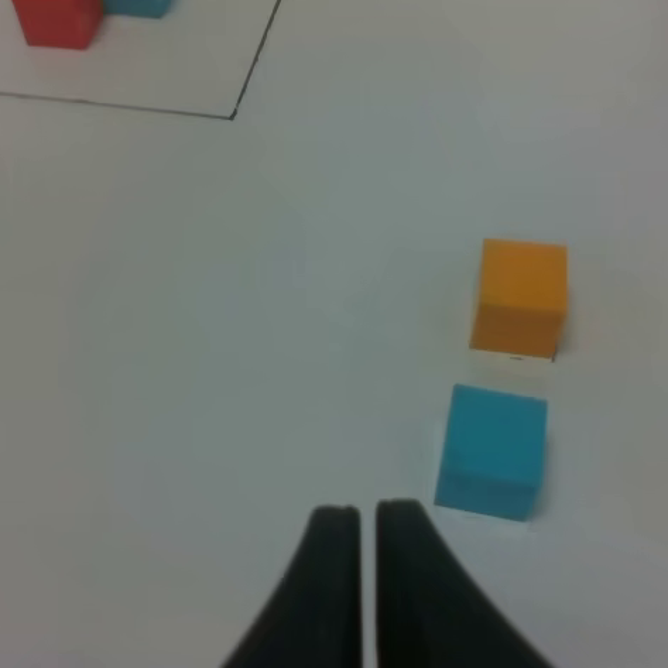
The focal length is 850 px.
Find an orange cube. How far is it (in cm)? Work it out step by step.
Position in the image: (521, 304)
Edge pixels: (515, 354), (529, 242)
Span in the image = sqrt((529 - 515)^2 + (354 - 242)^2) = 113 px
Actual span ≈ 5.5 cm
Depth = focal length * actual span / span in the image = 850 * 5.5 / 113 = 41.4 cm
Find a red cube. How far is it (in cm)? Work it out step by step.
Position in the image: (61, 19)
Edge pixels: (19, 19), (100, 19)
Span in the image = 100 - 19 = 81 px
Actual span ≈ 5.0 cm
Depth = focal length * actual span / span in the image = 850 * 5.0 / 81 = 52.5 cm
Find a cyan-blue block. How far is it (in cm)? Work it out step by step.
Position in the image: (493, 456)
Edge pixels: (484, 513), (505, 393)
Span in the image = sqrt((505 - 484)^2 + (513 - 393)^2) = 122 px
Actual span ≈ 5.3 cm
Depth = focal length * actual span / span in the image = 850 * 5.3 / 122 = 36.9 cm
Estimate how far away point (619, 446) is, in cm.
39.3
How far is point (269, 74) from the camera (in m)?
0.547
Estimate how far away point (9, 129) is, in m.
0.518
